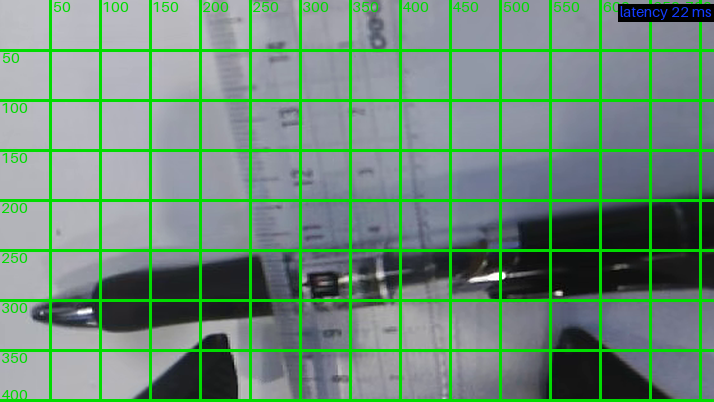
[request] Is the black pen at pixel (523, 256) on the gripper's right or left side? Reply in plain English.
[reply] From the hand's current position, the black pen at pixel (523, 256) is to the right.
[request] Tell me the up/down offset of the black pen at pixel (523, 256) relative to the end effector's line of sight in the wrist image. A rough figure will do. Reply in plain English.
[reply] Aligning the fingers with the black pen at pixel (523, 256), as seen in the wrist camera, takes a vertical move of 2 centimeters up.
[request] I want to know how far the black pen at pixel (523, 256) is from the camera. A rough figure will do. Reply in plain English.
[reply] The distance between the lens and the black pen at pixel (523, 256) is 11 centimeters.
